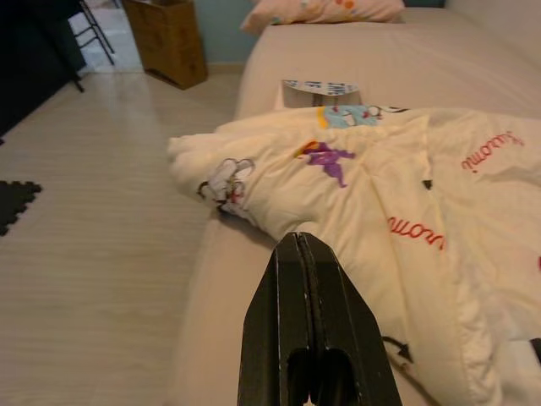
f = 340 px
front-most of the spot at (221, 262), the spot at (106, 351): The spot at (221, 262)
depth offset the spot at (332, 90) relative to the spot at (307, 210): 313 mm
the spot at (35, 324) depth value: 898 mm
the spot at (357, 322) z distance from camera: 74 mm
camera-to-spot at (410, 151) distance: 547 mm
